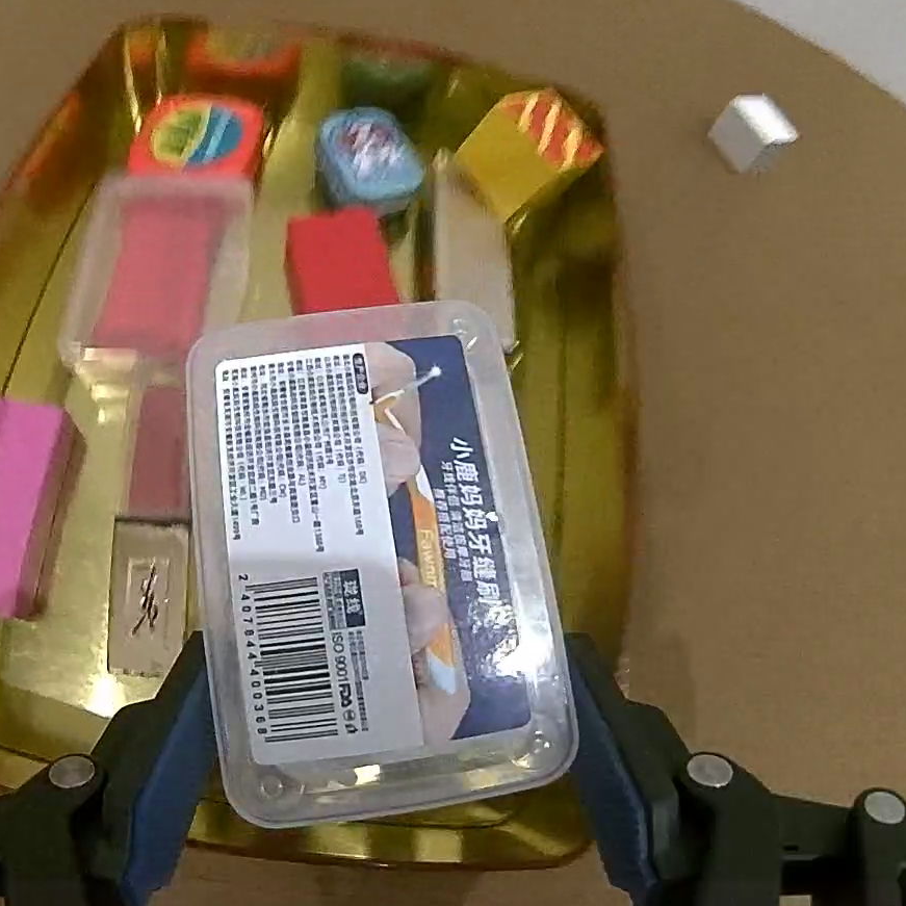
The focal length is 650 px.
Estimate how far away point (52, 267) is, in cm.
17.9
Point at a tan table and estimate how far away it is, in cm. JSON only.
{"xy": [834, 420], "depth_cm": 21.2}
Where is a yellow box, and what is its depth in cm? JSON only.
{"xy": [529, 152], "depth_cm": 17.5}
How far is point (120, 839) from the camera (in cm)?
6.5
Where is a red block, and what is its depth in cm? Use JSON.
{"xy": [342, 261], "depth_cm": 17.6}
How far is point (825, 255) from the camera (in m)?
0.240
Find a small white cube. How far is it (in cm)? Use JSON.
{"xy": [753, 131], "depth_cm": 23.0}
